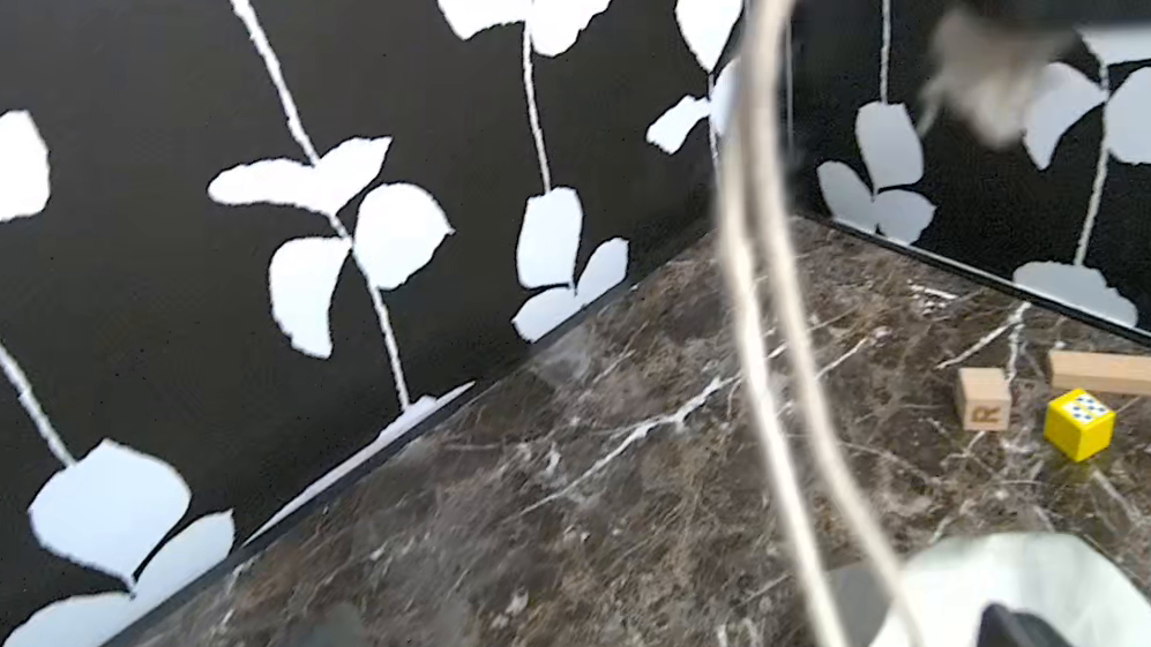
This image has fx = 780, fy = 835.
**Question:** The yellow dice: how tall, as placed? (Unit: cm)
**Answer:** 3.1

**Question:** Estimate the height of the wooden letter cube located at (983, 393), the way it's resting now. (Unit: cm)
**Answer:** 3.0

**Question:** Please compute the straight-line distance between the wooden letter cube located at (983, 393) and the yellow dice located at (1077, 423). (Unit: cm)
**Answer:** 6.1

